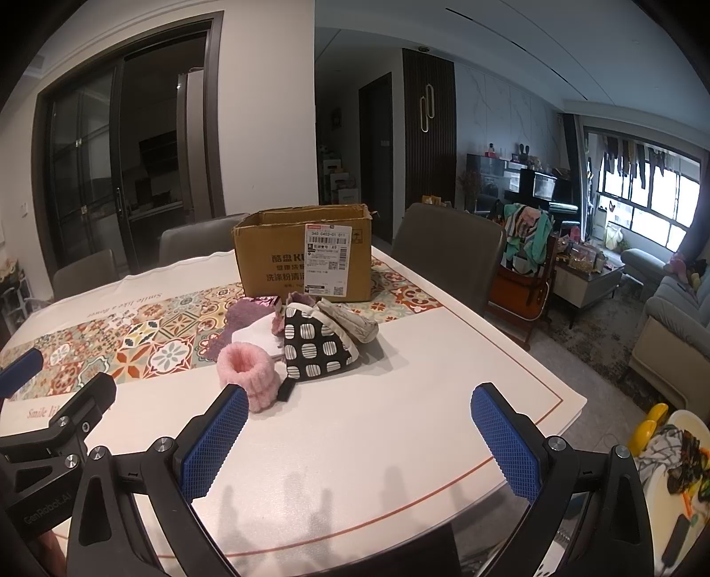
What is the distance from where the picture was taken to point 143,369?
323 mm

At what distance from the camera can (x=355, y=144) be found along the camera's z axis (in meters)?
3.413

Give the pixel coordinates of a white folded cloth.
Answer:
(258, 338)

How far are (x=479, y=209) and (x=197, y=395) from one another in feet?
11.040

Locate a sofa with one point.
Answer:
[670, 329]

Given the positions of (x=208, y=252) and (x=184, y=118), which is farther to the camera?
(x=184, y=118)

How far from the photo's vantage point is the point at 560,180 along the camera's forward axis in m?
3.136

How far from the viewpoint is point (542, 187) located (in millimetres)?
3069

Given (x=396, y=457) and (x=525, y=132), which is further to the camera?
(x=525, y=132)

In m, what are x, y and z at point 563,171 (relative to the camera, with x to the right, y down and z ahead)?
(3.328, -2.197, 3.124)

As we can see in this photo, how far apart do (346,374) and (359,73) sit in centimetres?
389.1

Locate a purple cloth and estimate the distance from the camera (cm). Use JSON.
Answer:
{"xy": [242, 316], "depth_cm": 41.1}

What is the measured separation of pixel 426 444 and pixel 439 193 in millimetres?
2984

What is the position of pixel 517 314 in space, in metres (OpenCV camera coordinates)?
(0.931, 0.047, 1.423)

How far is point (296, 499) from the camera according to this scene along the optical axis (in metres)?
0.190

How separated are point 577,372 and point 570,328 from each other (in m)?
0.512

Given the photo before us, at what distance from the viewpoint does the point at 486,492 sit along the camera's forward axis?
0.184 metres

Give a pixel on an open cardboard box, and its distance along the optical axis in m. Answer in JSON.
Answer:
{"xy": [300, 258], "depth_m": 0.440}

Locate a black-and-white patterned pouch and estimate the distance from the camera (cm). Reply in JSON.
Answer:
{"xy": [317, 349], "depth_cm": 31.8}

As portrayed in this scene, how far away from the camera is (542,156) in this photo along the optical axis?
9.874ft

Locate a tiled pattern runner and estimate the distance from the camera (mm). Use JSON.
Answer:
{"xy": [147, 342], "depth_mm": 382}

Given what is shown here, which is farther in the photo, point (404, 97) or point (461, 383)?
point (404, 97)

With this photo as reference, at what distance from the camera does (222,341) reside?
377mm
